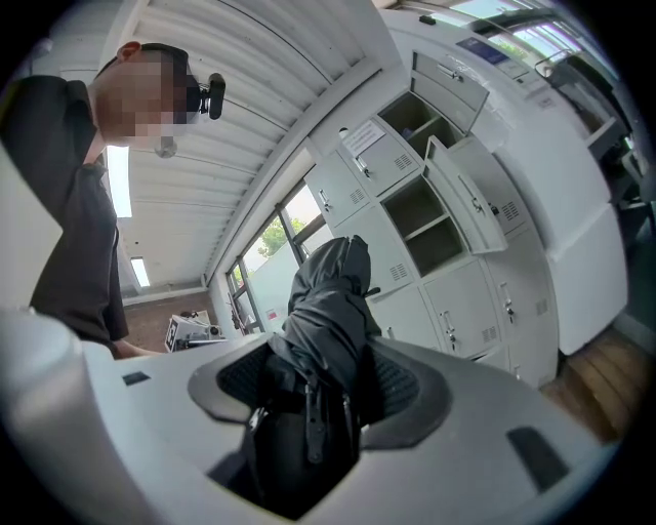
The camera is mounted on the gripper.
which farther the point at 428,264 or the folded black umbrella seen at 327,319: point at 428,264
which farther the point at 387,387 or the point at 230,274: point at 230,274
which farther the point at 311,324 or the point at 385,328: point at 385,328
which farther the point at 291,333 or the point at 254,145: point at 254,145
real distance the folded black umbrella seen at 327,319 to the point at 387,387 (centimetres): 5.5
